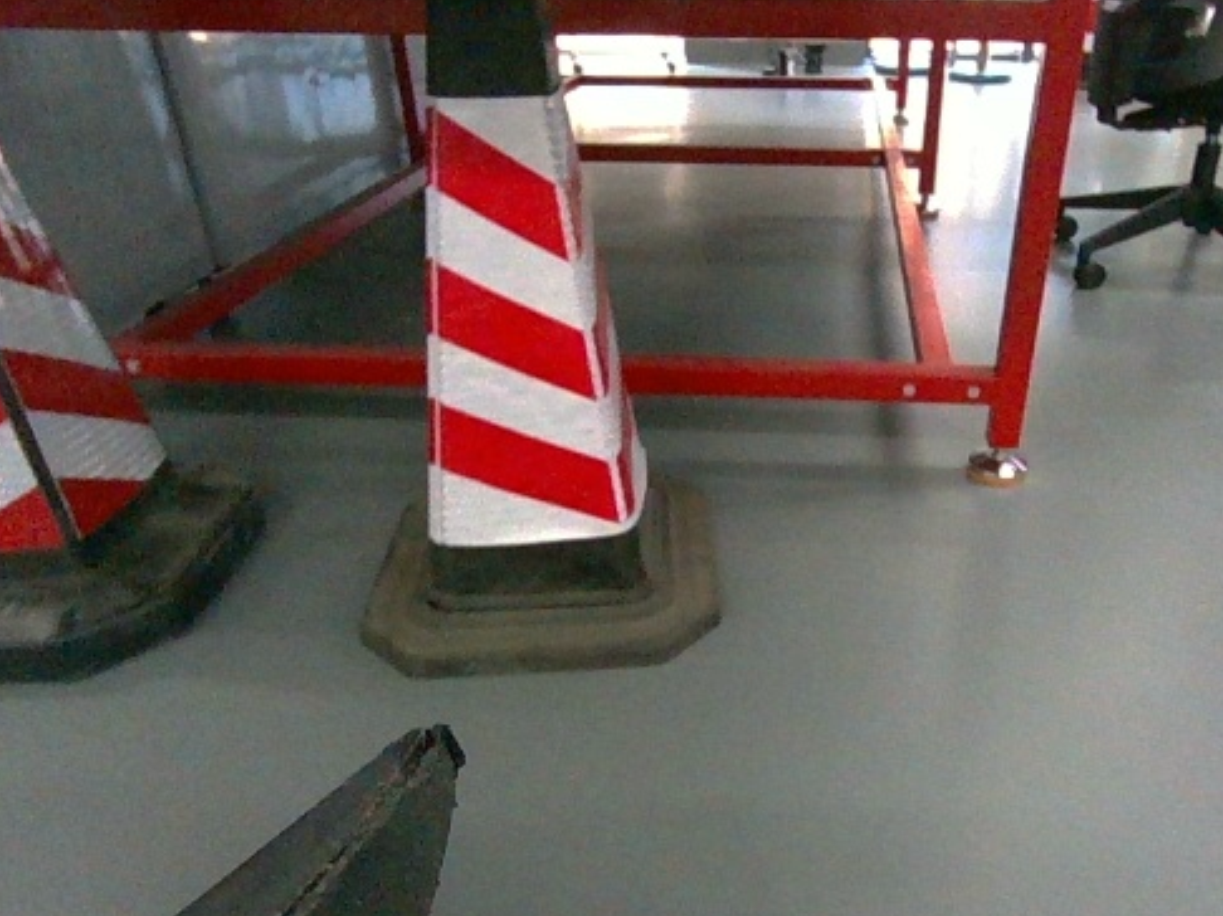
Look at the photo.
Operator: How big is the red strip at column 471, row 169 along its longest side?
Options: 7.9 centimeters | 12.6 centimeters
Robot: 12.6 centimeters
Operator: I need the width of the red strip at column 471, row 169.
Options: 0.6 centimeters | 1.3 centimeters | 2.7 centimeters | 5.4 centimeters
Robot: 5.4 centimeters
